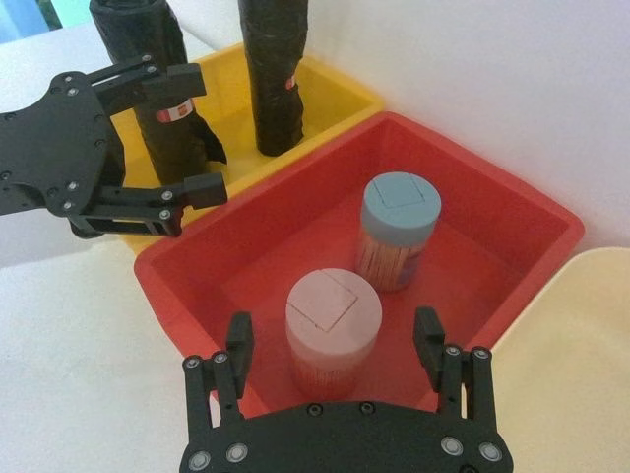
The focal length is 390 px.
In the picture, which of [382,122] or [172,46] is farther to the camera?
[382,122]

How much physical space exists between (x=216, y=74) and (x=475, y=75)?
0.239 meters

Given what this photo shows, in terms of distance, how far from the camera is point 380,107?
32.5 centimetres

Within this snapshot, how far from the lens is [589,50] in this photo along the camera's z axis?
0.737 ft

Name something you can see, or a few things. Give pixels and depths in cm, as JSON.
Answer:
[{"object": "red bin", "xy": [472, 266], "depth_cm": 30.2}]

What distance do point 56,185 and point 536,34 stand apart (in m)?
0.281

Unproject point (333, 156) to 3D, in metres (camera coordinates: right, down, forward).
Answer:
(0.012, -0.061, 0.295)

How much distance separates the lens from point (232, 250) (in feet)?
0.904

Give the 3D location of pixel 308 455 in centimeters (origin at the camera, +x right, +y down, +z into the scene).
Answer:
(-0.2, 5.5, 9.6)

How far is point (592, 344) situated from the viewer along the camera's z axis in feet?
0.869

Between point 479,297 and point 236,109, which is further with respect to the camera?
point 236,109

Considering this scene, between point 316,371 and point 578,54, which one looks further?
point 578,54

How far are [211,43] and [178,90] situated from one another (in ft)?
1.194

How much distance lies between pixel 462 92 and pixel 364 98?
0.081m

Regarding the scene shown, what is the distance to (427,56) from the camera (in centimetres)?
30.1

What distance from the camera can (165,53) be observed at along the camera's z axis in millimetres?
246

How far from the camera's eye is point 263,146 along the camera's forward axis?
0.374m

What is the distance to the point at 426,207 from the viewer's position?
0.777ft
